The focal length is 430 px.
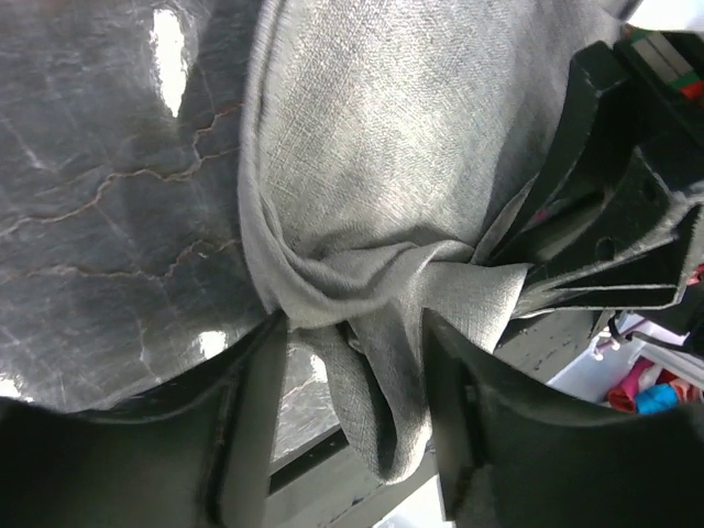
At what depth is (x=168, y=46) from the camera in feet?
0.306

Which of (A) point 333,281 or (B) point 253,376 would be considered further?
(A) point 333,281

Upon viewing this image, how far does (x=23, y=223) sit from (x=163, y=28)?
52mm

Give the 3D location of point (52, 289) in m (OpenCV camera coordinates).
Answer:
(-0.073, 0.006, 0.102)

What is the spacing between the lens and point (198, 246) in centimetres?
12.1

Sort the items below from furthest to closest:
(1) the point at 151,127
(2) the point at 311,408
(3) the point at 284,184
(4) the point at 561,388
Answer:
(4) the point at 561,388 → (2) the point at 311,408 → (3) the point at 284,184 → (1) the point at 151,127

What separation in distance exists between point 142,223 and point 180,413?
0.061 m

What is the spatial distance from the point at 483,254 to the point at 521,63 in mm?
84

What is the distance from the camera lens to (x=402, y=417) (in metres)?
0.143

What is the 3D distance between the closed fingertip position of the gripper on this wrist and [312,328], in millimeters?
16

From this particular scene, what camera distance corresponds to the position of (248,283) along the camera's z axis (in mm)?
138

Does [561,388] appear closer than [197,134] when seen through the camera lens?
No

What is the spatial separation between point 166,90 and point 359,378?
10.7cm

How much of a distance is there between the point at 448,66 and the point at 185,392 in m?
0.130

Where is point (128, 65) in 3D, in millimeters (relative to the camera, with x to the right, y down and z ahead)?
(-49, -42, 90)

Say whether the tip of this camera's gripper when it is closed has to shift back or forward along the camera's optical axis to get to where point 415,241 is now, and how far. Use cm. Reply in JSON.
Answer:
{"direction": "forward", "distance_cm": 3.1}

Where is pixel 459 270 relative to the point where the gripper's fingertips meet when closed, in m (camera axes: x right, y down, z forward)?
(0.045, -0.017, 0.035)

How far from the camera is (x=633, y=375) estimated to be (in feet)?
2.665

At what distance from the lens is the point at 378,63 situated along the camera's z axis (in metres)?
0.129

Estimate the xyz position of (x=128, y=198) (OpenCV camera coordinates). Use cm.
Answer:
(-5.5, -1.6, 10.3)

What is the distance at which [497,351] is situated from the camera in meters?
0.314

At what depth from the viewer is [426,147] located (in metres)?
0.159

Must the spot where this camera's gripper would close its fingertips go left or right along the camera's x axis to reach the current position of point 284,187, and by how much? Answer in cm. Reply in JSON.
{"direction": "left", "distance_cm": 2.0}

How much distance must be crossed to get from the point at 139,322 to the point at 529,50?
0.173 meters

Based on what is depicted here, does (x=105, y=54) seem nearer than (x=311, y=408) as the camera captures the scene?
Yes

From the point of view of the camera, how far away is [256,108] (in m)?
0.111

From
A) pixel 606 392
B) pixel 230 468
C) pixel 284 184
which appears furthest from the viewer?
pixel 606 392
